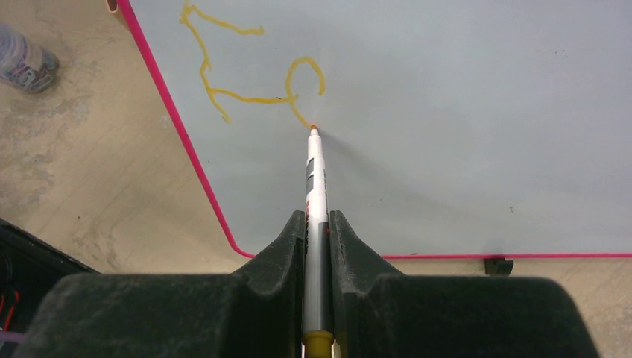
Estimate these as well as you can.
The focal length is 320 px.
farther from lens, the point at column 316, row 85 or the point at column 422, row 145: The point at column 422, row 145
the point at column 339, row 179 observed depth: 0.230 meters
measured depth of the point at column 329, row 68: 0.170 meters
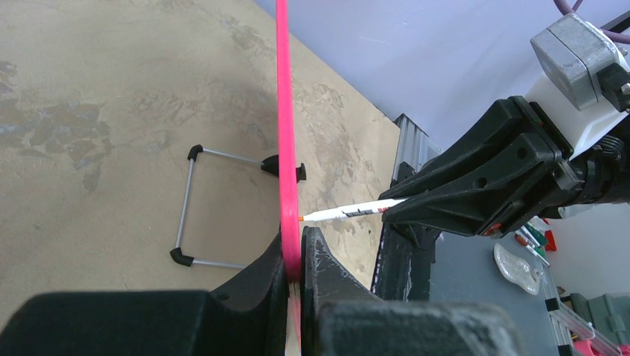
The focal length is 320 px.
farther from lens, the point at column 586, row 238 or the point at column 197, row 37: The point at column 586, row 238
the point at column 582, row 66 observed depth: 0.168 meters
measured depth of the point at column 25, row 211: 0.279 meters
